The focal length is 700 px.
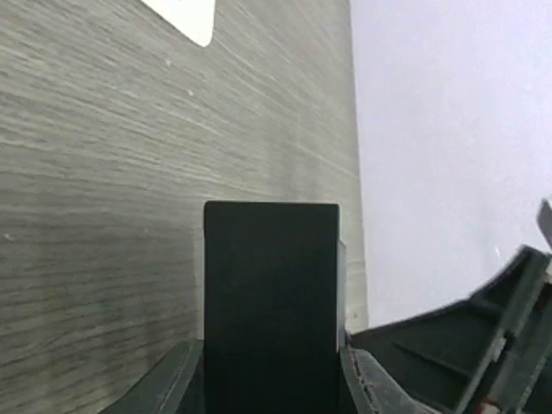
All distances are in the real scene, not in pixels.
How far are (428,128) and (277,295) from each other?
23.46 inches

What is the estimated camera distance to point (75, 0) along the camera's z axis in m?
0.212

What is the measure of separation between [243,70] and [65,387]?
21.7cm

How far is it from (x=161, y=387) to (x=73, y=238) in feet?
0.305

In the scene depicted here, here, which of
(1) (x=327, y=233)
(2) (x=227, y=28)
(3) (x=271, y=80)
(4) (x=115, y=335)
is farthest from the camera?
(3) (x=271, y=80)

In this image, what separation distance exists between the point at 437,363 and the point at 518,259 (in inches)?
2.73

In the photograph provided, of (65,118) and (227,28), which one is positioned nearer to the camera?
(65,118)

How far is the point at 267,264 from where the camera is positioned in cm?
13.7

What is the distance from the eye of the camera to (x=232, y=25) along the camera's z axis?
351mm

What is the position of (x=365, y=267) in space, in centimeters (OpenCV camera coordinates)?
(8.9, 6.2, 69.7)

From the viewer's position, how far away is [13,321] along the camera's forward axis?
169 mm

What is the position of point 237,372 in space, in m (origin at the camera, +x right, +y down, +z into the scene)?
(-0.008, 0.033, 0.137)

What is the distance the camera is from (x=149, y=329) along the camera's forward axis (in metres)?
0.237

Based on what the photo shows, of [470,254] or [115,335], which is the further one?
[470,254]

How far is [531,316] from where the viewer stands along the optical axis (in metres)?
0.359

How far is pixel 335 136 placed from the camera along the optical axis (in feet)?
1.923

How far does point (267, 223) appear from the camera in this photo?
0.137 metres

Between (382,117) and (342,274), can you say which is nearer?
(342,274)

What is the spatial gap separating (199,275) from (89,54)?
0.102 m

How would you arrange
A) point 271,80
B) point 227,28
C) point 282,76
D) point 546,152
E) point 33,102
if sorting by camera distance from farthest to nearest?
1. point 546,152
2. point 282,76
3. point 271,80
4. point 227,28
5. point 33,102

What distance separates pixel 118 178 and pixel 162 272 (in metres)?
0.041

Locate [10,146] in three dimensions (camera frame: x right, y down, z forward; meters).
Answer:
(-0.066, -0.015, 0.176)

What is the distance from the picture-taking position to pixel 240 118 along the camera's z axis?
1.159ft
